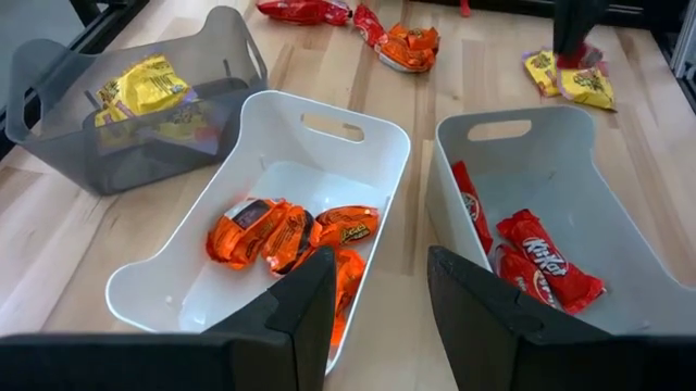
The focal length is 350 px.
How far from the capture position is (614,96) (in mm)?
430

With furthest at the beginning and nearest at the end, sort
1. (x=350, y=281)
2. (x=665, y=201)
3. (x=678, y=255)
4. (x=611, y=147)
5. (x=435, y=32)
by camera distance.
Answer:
(x=435, y=32) > (x=611, y=147) > (x=665, y=201) > (x=678, y=255) > (x=350, y=281)

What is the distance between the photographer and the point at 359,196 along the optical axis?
32.6cm

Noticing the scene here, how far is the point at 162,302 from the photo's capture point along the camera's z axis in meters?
0.24

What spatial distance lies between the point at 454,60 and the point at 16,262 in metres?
0.50

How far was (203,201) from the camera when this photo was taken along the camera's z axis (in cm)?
26.2

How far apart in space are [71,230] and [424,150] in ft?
1.09

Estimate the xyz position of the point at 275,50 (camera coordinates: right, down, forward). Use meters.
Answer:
(-0.096, -0.189, 0.447)

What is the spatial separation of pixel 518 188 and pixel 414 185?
10.0cm

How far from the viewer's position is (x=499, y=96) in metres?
0.42

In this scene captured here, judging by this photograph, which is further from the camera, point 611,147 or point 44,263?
point 611,147

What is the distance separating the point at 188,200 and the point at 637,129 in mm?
489

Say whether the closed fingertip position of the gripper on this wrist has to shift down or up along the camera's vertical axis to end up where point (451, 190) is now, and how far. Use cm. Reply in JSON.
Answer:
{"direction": "up", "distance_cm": 2.5}

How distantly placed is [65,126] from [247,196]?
202mm

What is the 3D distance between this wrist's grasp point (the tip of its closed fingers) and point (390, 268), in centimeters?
18.9

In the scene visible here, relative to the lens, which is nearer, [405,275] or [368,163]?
[405,275]

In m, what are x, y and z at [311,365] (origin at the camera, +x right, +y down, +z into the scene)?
(-0.008, 0.034, 0.071)

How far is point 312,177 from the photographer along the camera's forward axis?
336 mm

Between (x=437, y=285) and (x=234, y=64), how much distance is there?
38.4 cm

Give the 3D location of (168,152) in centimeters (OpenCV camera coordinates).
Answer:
(-16.0, -4.0, 30.7)

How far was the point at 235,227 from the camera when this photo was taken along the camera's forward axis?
27.1 centimetres

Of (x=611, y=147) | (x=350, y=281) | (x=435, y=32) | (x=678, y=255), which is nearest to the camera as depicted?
(x=350, y=281)

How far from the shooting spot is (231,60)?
1.294ft

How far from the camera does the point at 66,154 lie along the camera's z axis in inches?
10.47

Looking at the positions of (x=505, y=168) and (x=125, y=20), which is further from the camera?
(x=125, y=20)

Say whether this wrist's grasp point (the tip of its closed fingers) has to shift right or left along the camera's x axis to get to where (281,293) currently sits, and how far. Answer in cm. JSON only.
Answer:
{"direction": "left", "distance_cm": 2.5}

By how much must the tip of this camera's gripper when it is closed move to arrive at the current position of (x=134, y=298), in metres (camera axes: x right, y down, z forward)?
(-0.140, 0.041, 0.100)
